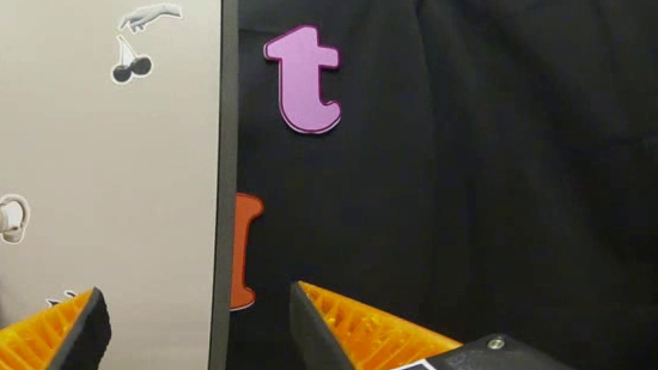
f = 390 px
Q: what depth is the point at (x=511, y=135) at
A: Estimated at 80.8 centimetres.
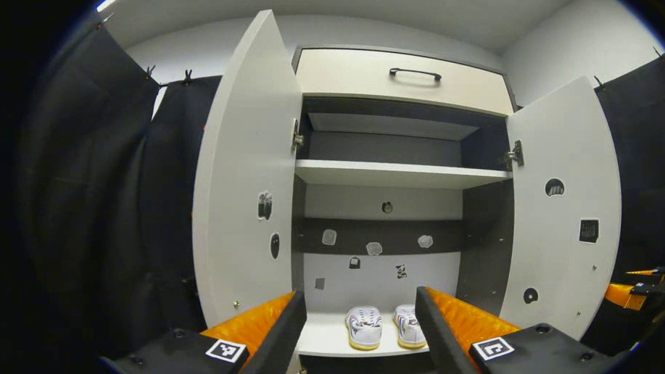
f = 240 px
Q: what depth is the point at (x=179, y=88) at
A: Estimated at 85.2 centimetres.
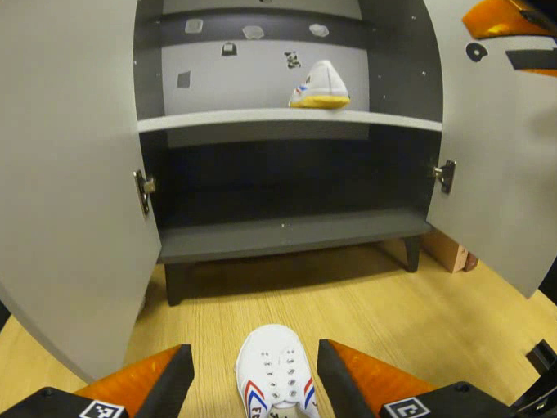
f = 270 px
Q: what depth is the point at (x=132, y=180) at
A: Estimated at 26.3 centimetres.
